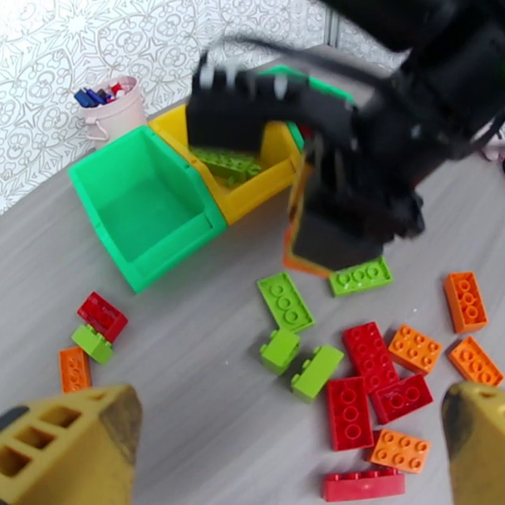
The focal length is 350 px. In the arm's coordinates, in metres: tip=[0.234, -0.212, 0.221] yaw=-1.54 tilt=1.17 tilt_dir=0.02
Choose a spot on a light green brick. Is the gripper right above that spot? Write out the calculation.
Light green brick: pixel (278, 353)
Spot straight below the gripper: (283, 456)
Error right in the picture ≈ -0.004 m
Error up in the picture ≈ 0.088 m
Picture right, in the arm's axes = (cos(yaw), sin(yaw)) = (cos(-1.54), sin(-1.54)) = (0.031, -1.000)
Picture up, in the arm's axes = (-sin(yaw), cos(yaw)) = (1.000, 0.031)
Move = error right * picture right + error up * picture up = -0.004 * (0.031, -1.000) + 0.088 * (1.000, 0.031) = (0.088, 0.007) m
Target = tip + move = (0.234, -0.212) + (0.088, 0.007) = (0.322, -0.205) m
Length of the move = sqrt(0.088^2 + 0.007^2) = 0.088 m
Lined up (within 0.02 m)? 0.088 >= 0.02, so no
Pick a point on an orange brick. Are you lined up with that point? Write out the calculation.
Orange brick: pixel (414, 351)
Spot straight below the gripper: (283, 456)
Error right in the picture ≈ 0.121 m
Error up in the picture ≈ 0.087 m
Picture right, in the arm's axes = (cos(yaw), sin(yaw)) = (cos(-1.54), sin(-1.54)) = (0.031, -1.000)
Picture up, in the arm's axes = (-sin(yaw), cos(yaw)) = (1.000, 0.031)
Move = error right * picture right + error up * picture up = 0.121 * (0.031, -1.000) + 0.087 * (1.000, 0.031) = (0.091, -0.118) m
Target = tip + move = (0.234, -0.212) + (0.091, -0.118) = (0.325, -0.330) m
Length of the move = sqrt(0.091^2 + (-0.118)^2) = 0.149 m
Lined up (within 0.02 m)? 0.149 >= 0.02, so no
